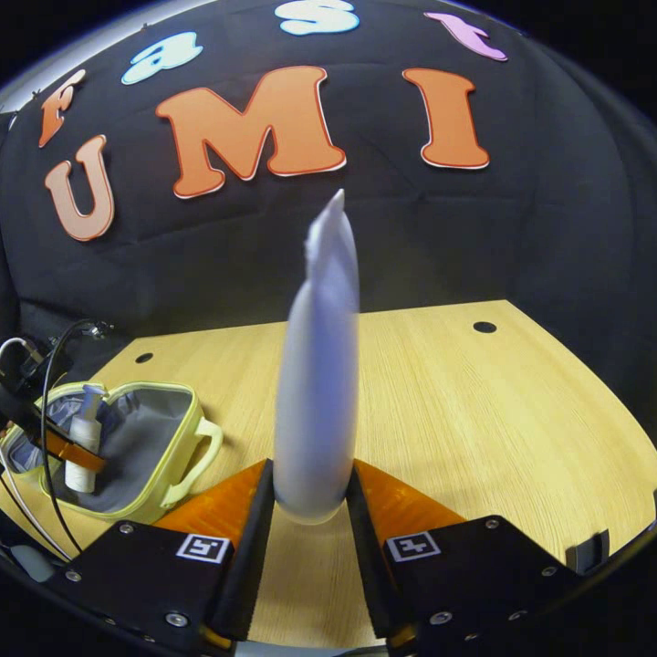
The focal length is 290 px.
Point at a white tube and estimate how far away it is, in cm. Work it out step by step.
Location: (319, 361)
Endpoints: (283, 354), (357, 359)
Apparent size = √((357 − 283)² + (359 − 354)²) = 74 px
Physical size ≈ 2.7 cm
Distance from the camera = focal length × physical size ÷ apparent size = 290 × 2.7 ÷ 74 = 10.6 cm
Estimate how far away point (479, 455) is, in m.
0.289
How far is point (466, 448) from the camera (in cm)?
30.6
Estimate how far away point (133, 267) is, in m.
0.641
